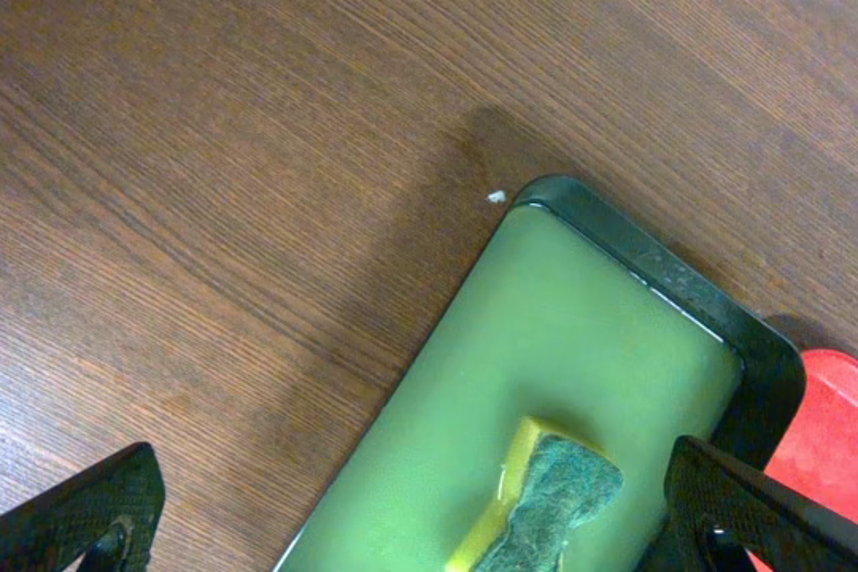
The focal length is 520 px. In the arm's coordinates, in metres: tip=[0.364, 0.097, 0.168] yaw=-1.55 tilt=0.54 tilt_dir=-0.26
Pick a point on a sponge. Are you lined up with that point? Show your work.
Sponge: at (563, 482)
Going straight down, the gripper lands at: (361, 371)
Error right in the image ≈ 0.099 m
Error up in the image ≈ -0.053 m
Image right, in the arm's axes = (cos(yaw), sin(yaw)) = (cos(-1.55), sin(-1.55)) = (0.021, -1.000)
Image up, in the arm's axes = (-sin(yaw), cos(yaw)) = (1.000, 0.021)
Move = error right × image right + error up × image up = 0.099 × (0.021, -1.000) + (-0.053) × (1.000, 0.021) = (-0.051, -0.100) m
New position = tip + move = (0.364, 0.097) + (-0.051, -0.100) = (0.313, -0.003) m
Length of the move = √((-0.051)² + (-0.100)²) = 0.112 m
Lined up (within 0.02 m)? 0.112 ≥ 0.02, so no
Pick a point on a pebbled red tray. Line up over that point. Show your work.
Pebbled red tray: at (849, 458)
Going straight down, the gripper lands at: (361, 371)
Error right in the image ≈ 0.301 m
Error up in the image ≈ -0.057 m
Image right, in the arm's axes = (cos(yaw), sin(yaw)) = (cos(-1.55), sin(-1.55)) = (0.021, -1.000)
Image up, in the arm's axes = (-sin(yaw), cos(yaw)) = (1.000, 0.021)
Move = error right × image right + error up × image up = 0.301 × (0.021, -1.000) + (-0.057) × (1.000, 0.021) = (-0.051, -0.302) m
New position = tip + move = (0.364, 0.097) + (-0.051, -0.302) = (0.313, -0.205) m
Length of the move = √((-0.051)² + (-0.302)²) = 0.306 m
Lined up before the move (within 0.02 m)? 0.306 ≥ 0.02, so no
